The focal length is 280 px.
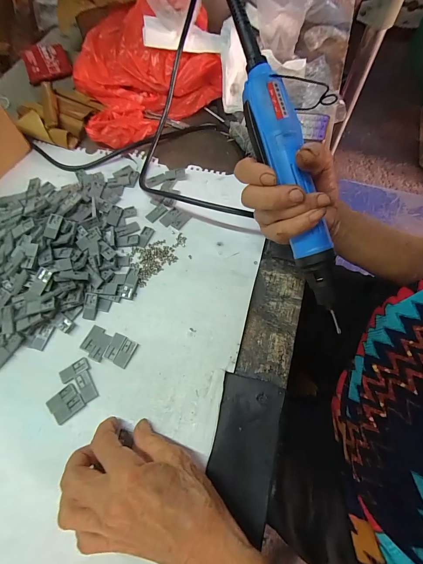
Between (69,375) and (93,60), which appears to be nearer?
(69,375)

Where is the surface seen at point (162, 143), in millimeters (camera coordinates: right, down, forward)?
(-75, -212, 434)

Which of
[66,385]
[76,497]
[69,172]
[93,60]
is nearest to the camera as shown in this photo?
[76,497]

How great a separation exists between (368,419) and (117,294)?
10.80 inches

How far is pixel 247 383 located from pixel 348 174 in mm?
1359

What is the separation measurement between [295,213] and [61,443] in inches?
11.19

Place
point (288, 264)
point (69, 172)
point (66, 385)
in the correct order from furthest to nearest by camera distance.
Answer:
point (69, 172), point (288, 264), point (66, 385)

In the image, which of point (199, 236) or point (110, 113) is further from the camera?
point (110, 113)

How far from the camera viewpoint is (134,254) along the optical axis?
344 millimetres

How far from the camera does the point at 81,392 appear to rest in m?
0.27

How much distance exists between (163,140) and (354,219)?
0.31 metres

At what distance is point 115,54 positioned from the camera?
46.6 centimetres

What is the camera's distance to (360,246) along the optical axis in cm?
28.7

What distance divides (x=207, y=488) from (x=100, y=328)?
0.18 m

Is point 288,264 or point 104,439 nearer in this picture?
point 104,439

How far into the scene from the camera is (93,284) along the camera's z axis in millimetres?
318

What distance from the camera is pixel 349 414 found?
0.29 m

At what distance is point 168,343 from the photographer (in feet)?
0.95

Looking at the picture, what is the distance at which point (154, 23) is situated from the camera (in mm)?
438

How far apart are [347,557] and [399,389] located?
0.18 meters

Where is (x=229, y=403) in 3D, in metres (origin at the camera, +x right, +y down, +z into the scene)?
(0.016, 0.109, 0.254)

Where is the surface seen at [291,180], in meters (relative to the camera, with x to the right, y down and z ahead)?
(0.065, -0.082, 0.229)

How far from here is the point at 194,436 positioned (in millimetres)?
248
